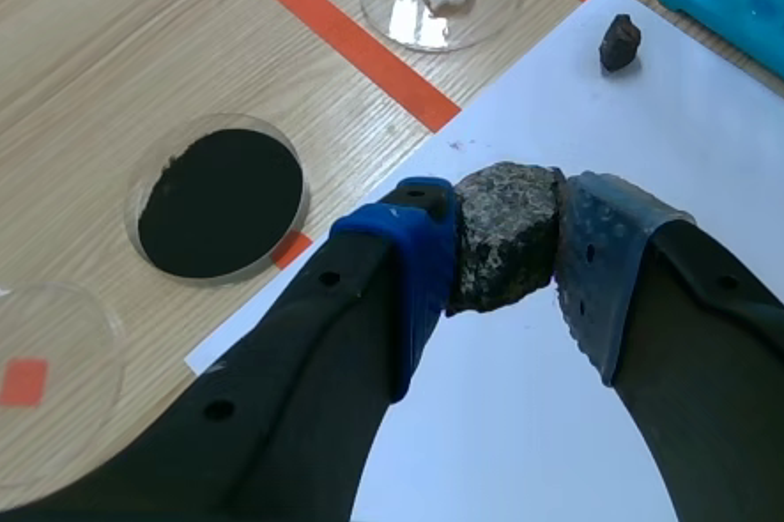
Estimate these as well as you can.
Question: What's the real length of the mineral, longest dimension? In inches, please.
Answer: 1.2 in.

